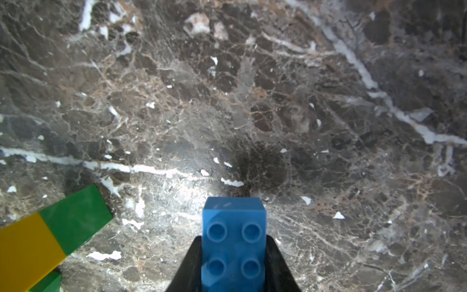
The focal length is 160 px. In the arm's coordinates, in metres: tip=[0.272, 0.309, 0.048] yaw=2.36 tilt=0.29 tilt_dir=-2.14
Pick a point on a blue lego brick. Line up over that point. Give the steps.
Blue lego brick: pixel (233, 242)
Going straight down, the gripper lands at: (232, 243)
Error right in the picture ≈ 0.001 m
Error up in the picture ≈ 0.011 m
Picture right, in the arm's axes = (cos(yaw), sin(yaw)) = (cos(2.36), sin(2.36)) = (-0.710, 0.704)
Picture up, in the arm's axes = (-sin(yaw), cos(yaw)) = (-0.704, -0.710)
Move = error right · picture right + error up · picture up = 0.001 · (-0.710, 0.704) + 0.011 · (-0.704, -0.710) = (-0.008, -0.007) m
Goal = tip + move = (0.272, 0.309) + (-0.008, -0.007) = (0.264, 0.302) m
Length of the move = √((-0.008)² + (-0.007)²) = 0.011 m
Lined up before the move (within 0.02 m)? 0.011 < 0.02, so yes
